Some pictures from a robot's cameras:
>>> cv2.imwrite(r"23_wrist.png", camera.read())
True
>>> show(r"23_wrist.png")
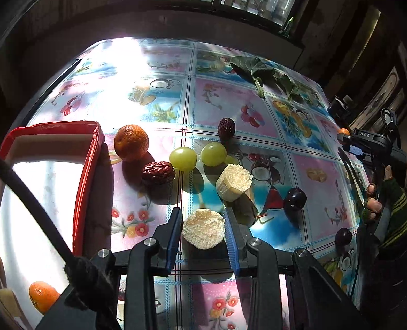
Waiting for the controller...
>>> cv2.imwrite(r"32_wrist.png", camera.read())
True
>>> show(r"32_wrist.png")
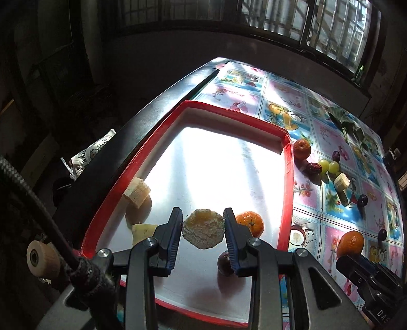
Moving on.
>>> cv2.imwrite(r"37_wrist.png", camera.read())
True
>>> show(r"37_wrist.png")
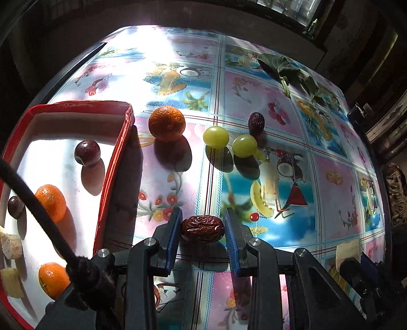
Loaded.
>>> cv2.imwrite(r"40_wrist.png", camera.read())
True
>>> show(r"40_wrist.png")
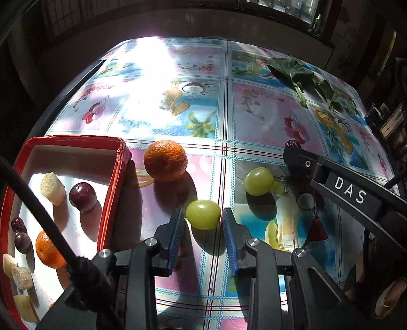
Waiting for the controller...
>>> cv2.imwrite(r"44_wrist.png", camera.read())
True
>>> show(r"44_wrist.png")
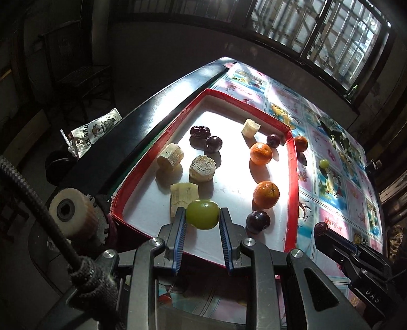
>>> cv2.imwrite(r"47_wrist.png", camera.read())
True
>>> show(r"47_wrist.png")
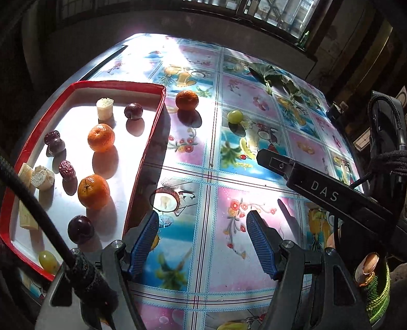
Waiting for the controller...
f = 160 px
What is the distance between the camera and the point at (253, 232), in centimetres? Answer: 9.7
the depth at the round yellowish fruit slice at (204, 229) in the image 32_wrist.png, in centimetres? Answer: 10.1
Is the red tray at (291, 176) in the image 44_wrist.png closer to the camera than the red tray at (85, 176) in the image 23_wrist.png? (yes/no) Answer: No
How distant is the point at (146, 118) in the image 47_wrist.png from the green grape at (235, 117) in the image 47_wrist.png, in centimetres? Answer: 13.9
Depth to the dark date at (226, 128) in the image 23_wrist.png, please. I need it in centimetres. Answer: 17.9
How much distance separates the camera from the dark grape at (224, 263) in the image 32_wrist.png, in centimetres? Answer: 13.1
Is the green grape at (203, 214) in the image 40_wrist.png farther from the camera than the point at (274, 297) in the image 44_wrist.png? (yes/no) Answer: Yes
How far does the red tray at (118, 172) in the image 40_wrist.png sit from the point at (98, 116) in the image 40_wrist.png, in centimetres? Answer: 13.5
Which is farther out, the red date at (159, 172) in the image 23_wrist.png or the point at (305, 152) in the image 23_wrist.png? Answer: point at (305, 152) in the image 23_wrist.png
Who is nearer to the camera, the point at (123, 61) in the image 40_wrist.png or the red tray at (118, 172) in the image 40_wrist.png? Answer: red tray at (118, 172) in the image 40_wrist.png
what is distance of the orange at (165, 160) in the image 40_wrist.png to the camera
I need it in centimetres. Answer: 12.0
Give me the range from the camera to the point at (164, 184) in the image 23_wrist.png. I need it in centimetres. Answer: 14.8
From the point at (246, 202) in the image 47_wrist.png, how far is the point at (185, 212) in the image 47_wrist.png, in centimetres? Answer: 7.7
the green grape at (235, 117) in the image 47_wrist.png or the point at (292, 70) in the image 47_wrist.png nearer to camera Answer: green grape at (235, 117) in the image 47_wrist.png
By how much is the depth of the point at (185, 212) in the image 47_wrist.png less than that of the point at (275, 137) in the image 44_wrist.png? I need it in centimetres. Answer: 10.5
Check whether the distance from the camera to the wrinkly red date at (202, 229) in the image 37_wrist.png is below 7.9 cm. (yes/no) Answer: No
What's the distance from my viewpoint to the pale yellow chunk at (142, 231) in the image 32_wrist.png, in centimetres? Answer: 13.9
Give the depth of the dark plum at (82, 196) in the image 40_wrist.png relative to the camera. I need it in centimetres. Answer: 10.4
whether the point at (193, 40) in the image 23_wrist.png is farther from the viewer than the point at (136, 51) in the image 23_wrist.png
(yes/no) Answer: Yes
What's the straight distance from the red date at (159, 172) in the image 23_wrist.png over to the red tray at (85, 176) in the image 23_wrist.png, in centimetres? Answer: 6.5
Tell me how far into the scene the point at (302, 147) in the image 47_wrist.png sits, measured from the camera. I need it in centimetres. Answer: 28.1
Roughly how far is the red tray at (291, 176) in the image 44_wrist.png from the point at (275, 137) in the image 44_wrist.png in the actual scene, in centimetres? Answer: 8.1
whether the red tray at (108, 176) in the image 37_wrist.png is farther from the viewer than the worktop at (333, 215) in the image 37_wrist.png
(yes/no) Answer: No
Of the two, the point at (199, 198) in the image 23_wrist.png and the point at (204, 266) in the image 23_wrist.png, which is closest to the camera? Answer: point at (204, 266) in the image 23_wrist.png
